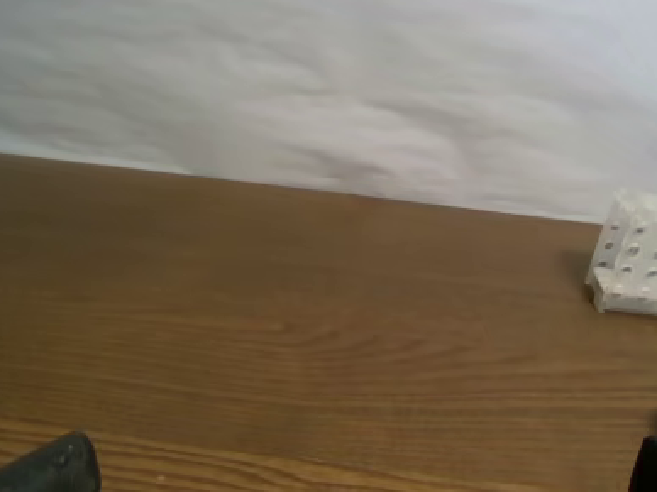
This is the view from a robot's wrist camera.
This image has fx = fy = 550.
please estimate depth for the white backdrop located at (337, 63)
Options: 22.5in | 44.3in | 172.1in | 87.3in
22.5in

please estimate depth for the surface at (151, 154)
Options: 13.6in | 3.8in | 7.2in | 25.7in
25.7in

please estimate depth for the surface at (615, 173)
Options: 23.0in | 13.5in
23.0in

please estimate depth for the surface at (478, 379)
Options: 14.8in | 29.3in
14.8in

please estimate depth for the surface at (629, 60)
Options: 35.0in | 21.1in | 7.6in | 12.7in
21.1in

please estimate depth for the surface at (393, 391)
Options: 28.7in | 115.7in | 57.6in | 14.3in
14.3in

